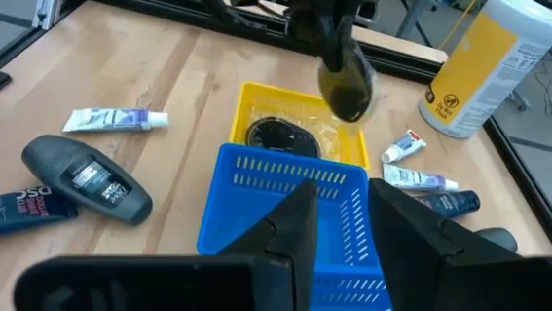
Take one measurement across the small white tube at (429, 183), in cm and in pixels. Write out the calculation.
Actual size ≈ 10.2 cm
Opposite edges: (383, 174), (458, 190)
Apparent size = √((458 − 383)² + (190 − 174)²) = 77 px
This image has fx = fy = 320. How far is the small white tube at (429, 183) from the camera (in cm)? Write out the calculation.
Distance from the camera = focal length × actual size / apparent size = 320 × 10.2 / 77 = 42.4 cm
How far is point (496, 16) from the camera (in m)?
0.425
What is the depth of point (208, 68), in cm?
47.6
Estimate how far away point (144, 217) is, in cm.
28.7
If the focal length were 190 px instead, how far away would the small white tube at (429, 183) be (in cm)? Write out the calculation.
Distance from the camera = focal length × actual size / apparent size = 190 × 10.2 / 77 = 25.2 cm
